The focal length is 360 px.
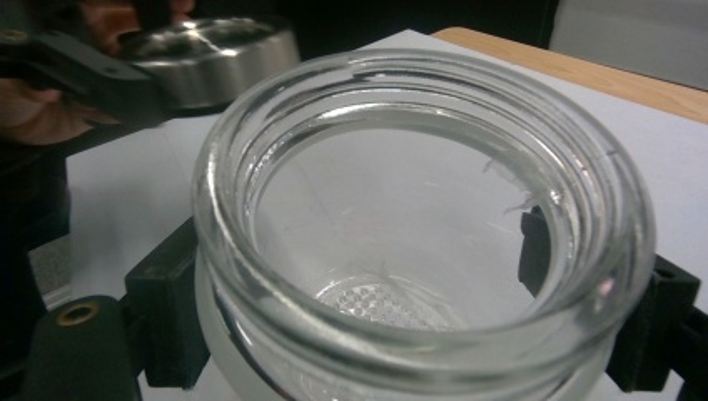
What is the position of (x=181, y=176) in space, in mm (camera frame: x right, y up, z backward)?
(-171, 24, -360)

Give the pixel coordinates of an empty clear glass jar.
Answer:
(418, 226)

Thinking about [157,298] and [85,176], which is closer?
[157,298]

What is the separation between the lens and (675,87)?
0.383 meters

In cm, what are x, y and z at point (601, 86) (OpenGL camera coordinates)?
(27.9, 12.8, -40.5)

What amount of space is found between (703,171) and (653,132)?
0.178 ft

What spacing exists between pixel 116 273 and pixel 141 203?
8.1 centimetres

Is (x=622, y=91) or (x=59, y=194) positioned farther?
(x=622, y=91)

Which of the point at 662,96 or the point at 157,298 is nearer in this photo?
the point at 157,298

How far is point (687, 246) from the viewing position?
0.747 ft

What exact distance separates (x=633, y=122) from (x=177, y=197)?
16.60 inches

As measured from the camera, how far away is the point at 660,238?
0.235m

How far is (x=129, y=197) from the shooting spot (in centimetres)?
34.5

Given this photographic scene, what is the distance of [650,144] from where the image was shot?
0.302 metres

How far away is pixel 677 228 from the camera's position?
238 mm

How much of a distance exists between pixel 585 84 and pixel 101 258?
516 millimetres

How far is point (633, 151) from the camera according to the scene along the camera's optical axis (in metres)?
0.298

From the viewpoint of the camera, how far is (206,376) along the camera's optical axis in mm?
210
